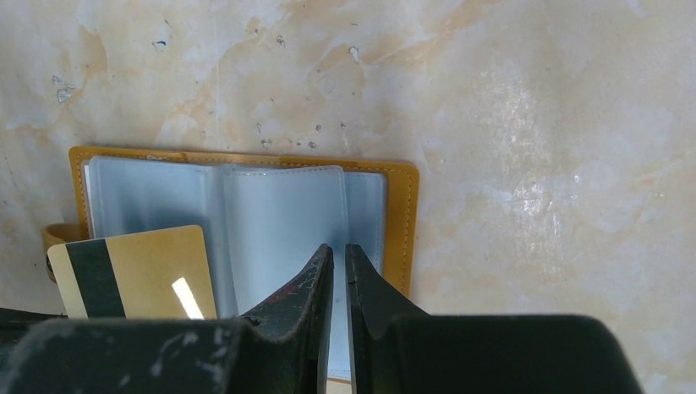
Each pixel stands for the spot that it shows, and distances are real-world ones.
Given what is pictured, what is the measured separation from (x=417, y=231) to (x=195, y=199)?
0.315ft

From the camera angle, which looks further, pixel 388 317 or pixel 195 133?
pixel 195 133

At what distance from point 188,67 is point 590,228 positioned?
0.176 metres

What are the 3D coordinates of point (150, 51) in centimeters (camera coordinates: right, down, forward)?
(-8.5, -6.3, 15.7)

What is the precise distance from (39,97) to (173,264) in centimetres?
10.8

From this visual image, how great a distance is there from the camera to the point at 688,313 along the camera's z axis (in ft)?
0.456

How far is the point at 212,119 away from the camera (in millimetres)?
159

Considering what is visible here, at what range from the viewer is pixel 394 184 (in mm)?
149

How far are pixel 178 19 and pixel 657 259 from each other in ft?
0.696

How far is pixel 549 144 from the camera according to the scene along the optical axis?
0.442 ft

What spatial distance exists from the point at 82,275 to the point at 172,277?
3.2cm

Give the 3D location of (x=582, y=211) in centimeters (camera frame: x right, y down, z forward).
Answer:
(9.0, 0.6, 13.8)

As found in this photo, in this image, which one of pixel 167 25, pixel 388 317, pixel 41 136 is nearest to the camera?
pixel 388 317

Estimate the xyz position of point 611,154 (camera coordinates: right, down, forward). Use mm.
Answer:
(96, -16, 131)

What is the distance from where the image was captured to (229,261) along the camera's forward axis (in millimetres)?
165

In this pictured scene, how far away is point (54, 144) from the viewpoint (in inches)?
7.01

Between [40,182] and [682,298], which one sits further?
[40,182]

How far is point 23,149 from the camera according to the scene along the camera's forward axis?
0.182m

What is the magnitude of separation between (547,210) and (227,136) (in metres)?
0.135

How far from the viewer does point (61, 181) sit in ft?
0.599

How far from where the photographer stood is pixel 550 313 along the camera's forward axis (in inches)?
5.89

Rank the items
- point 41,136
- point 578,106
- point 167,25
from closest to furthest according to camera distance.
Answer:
1. point 578,106
2. point 167,25
3. point 41,136
